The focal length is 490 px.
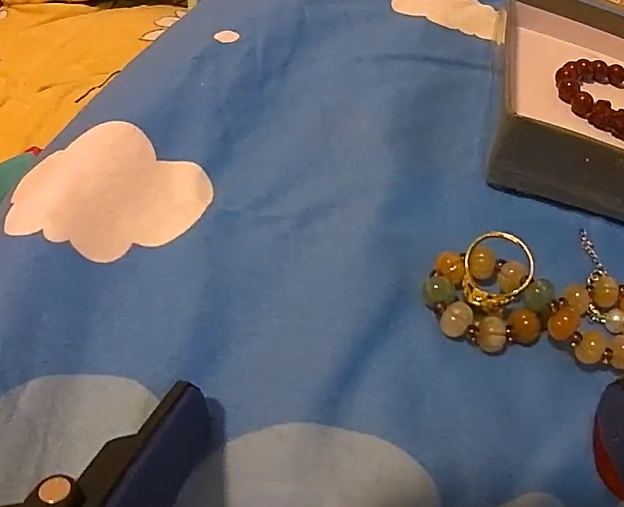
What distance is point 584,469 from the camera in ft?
0.35

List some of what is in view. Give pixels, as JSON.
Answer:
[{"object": "gold ring", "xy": [509, 294]}]

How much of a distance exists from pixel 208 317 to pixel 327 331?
0.112ft

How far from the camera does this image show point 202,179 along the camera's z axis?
170mm

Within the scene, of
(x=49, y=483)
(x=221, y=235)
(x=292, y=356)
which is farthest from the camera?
(x=221, y=235)

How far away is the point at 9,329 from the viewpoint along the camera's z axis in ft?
0.41

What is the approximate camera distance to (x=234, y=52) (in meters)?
0.21

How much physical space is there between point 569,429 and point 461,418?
0.03 metres

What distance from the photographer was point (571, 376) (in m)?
0.12

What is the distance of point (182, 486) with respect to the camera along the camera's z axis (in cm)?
9.9

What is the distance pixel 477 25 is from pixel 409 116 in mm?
118

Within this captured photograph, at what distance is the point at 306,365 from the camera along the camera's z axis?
12.8 centimetres

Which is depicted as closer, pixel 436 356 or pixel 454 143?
pixel 436 356

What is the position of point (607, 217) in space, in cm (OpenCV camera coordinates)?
(11.4, -1.4, 16.4)

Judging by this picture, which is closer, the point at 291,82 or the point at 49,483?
the point at 49,483

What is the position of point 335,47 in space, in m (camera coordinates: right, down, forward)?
(0.009, -0.104, 0.231)

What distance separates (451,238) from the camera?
0.16 meters

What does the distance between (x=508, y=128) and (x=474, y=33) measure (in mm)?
136
